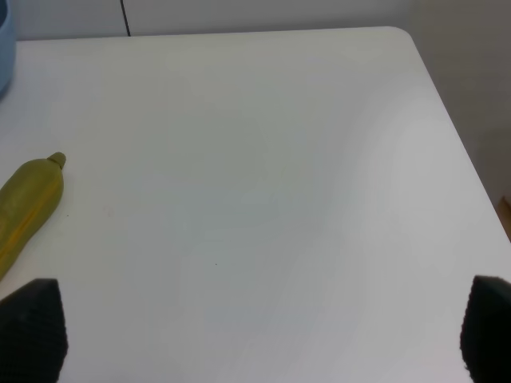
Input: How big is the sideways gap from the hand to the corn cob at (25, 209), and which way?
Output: 20.6 cm left
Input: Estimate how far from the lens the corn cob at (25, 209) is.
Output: 45.2 cm
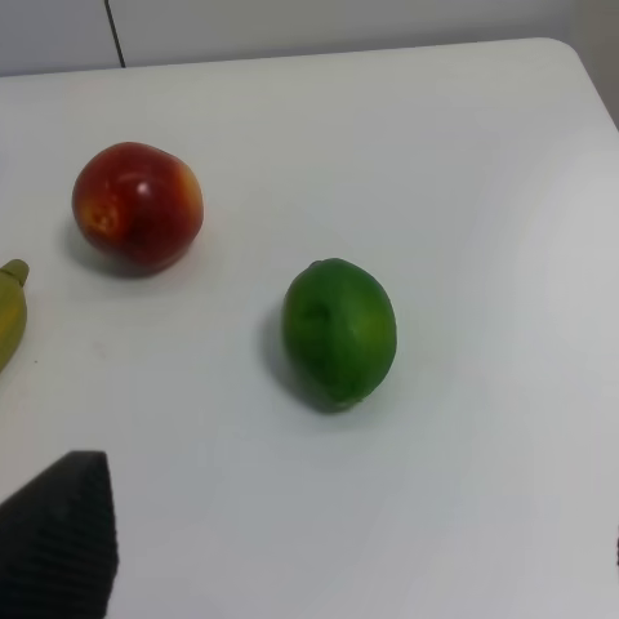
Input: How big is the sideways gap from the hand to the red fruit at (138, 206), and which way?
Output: 12.3 cm left
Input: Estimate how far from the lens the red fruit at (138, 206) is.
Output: 47.9 cm
